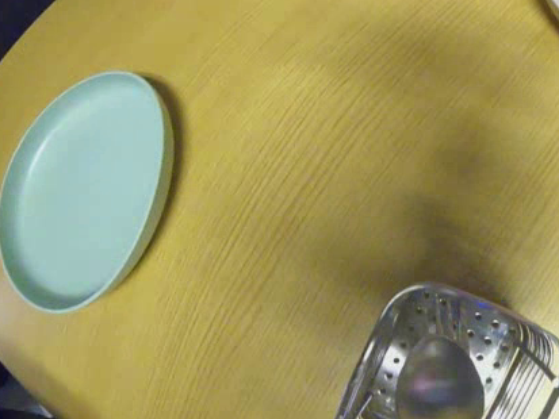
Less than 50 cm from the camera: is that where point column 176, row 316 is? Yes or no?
Yes
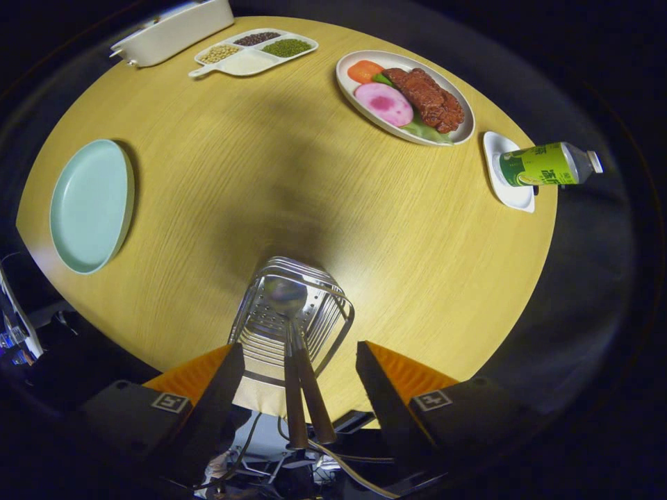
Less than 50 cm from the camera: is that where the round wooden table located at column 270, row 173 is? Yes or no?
Yes
